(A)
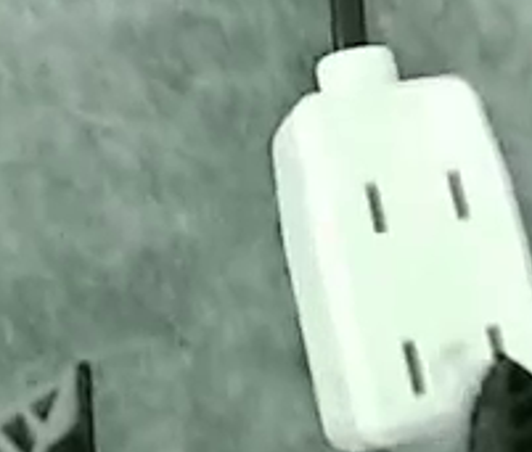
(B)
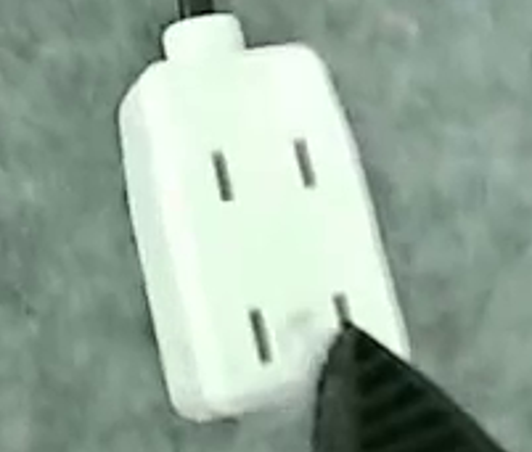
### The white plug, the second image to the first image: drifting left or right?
right

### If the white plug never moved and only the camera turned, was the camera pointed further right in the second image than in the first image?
yes

